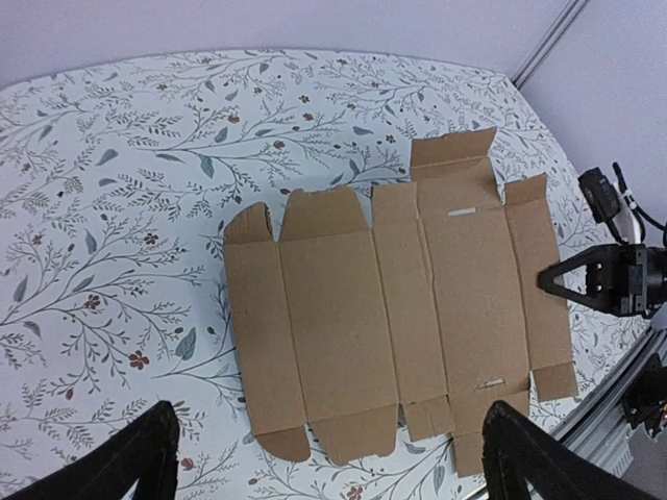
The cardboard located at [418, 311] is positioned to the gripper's right.
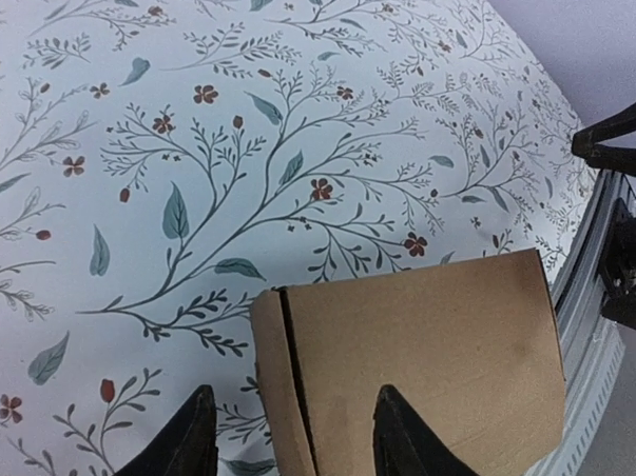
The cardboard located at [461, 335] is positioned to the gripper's right.
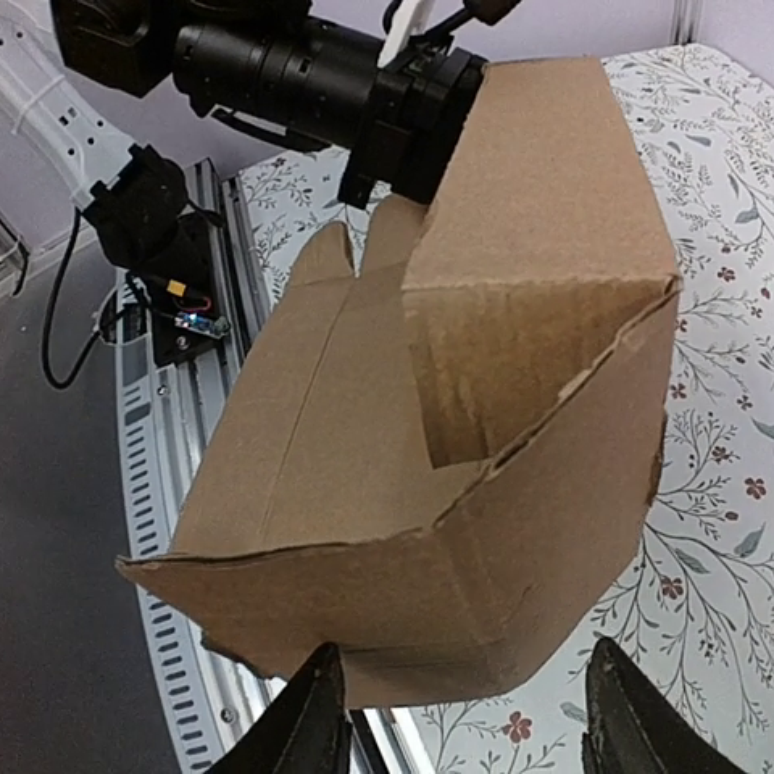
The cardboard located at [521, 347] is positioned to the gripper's right.
